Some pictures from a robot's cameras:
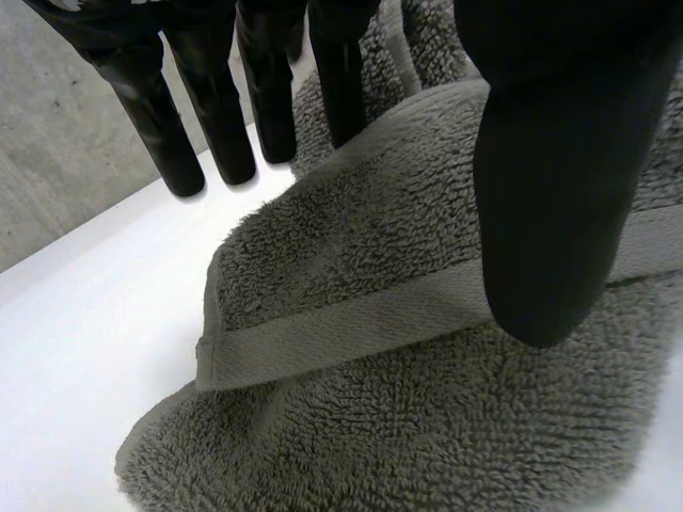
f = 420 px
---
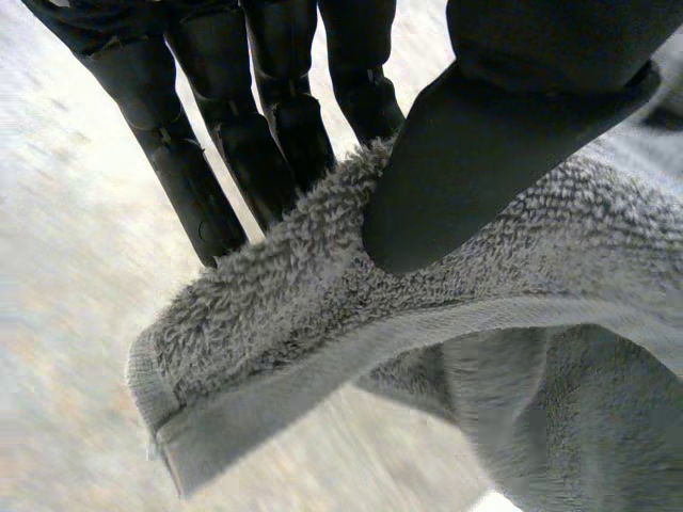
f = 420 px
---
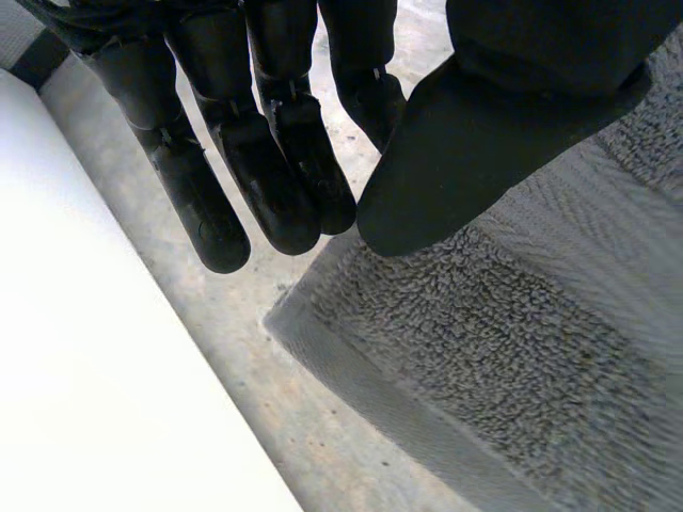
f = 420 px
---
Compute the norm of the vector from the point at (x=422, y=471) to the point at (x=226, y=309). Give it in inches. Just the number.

14.4

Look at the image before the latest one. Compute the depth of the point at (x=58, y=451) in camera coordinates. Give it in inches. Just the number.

20.1

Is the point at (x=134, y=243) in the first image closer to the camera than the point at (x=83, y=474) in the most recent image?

no

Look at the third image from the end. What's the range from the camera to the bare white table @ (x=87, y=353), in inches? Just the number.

12.2

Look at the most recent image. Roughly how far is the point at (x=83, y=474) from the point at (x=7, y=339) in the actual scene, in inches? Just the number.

6.1

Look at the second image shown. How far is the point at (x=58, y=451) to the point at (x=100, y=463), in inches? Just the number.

2.0

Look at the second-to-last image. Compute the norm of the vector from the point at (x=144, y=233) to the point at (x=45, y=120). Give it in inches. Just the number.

9.1

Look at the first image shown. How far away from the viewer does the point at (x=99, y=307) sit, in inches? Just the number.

14.2

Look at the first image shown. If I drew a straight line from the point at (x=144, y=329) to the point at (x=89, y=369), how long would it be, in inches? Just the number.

1.7

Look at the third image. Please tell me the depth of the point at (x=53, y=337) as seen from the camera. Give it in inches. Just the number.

17.9

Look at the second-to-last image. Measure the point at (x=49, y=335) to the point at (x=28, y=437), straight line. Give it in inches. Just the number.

4.9

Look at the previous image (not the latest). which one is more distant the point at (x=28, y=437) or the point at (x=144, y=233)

point at (x=144, y=233)

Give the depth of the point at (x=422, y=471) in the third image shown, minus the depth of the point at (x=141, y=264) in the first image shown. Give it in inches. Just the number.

3.9

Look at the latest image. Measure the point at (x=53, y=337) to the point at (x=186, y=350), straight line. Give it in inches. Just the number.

7.7

